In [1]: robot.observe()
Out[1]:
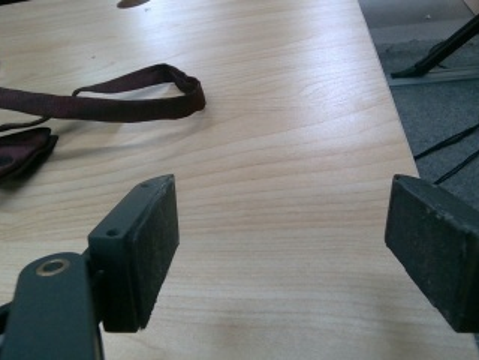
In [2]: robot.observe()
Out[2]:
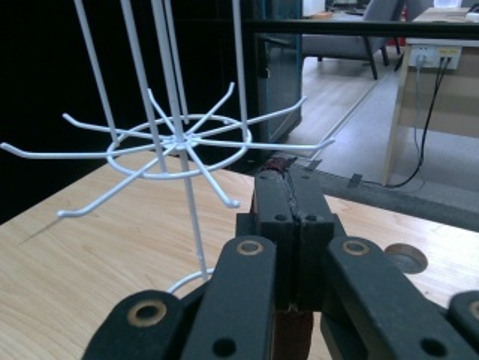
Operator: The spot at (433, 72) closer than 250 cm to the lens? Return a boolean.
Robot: true
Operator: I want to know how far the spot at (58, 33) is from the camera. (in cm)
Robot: 84.8 cm or so.
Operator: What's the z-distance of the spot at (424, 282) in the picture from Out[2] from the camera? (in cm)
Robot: 34.9 cm.
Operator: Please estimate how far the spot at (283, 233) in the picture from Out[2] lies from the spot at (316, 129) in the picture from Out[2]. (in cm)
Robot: ~219.9 cm
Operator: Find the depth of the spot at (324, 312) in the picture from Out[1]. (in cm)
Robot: Roughly 11.6 cm from the viewpoint.
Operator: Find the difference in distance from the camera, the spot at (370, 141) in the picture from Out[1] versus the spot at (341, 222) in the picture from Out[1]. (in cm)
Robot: Around 2.7 cm deeper.
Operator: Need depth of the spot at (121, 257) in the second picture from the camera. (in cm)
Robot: I'd say 42.7 cm.
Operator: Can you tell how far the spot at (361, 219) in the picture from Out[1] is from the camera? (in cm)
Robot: 13.7 cm from the camera.
